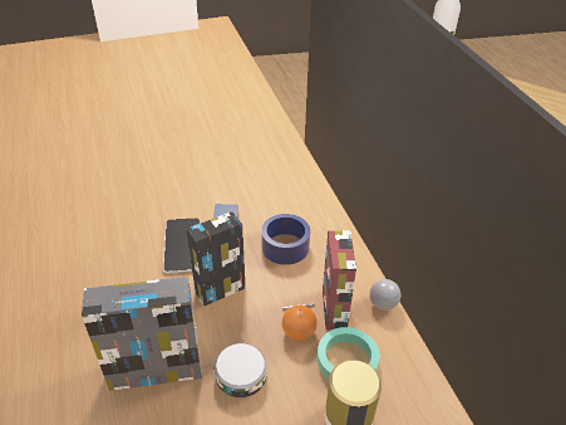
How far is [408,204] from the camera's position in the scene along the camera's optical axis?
163.5cm

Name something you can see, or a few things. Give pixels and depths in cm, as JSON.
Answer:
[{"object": "box", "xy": [143, 332], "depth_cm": 81.8}, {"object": "can", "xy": [240, 370], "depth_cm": 89.5}]

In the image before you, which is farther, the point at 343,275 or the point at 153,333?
the point at 343,275

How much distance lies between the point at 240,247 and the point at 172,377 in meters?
0.245

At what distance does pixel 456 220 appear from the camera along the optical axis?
1406 mm

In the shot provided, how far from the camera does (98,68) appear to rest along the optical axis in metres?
1.700

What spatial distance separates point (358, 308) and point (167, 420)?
388mm

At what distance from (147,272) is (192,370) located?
0.264m

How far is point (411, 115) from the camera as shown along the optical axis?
152.1 centimetres

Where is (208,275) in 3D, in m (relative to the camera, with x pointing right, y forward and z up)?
(-0.130, 0.989, -0.112)

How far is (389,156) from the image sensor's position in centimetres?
169.2

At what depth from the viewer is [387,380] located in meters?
0.927

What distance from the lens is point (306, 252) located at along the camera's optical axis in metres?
1.126

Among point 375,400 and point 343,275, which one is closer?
point 375,400

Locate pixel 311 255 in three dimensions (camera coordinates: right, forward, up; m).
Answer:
(0.058, 1.134, -0.087)

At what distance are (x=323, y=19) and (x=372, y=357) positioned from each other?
139.0cm

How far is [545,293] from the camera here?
1.139 m
